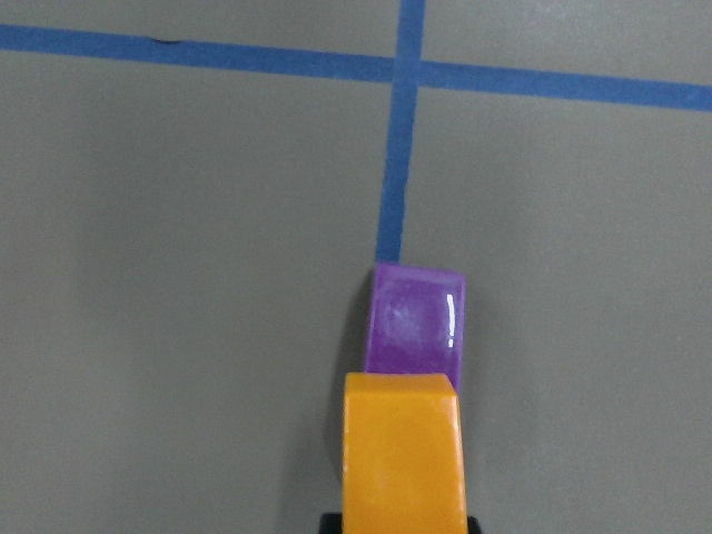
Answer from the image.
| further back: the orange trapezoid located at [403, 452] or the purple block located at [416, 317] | The purple block |
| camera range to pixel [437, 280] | 178 millimetres |
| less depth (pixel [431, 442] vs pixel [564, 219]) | Pixel [431, 442] |
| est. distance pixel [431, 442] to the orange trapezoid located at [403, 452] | 8 millimetres |
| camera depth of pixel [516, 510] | 198 millimetres |
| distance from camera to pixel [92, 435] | 203 millimetres |
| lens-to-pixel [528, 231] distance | 197 millimetres |
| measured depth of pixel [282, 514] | 201 millimetres |
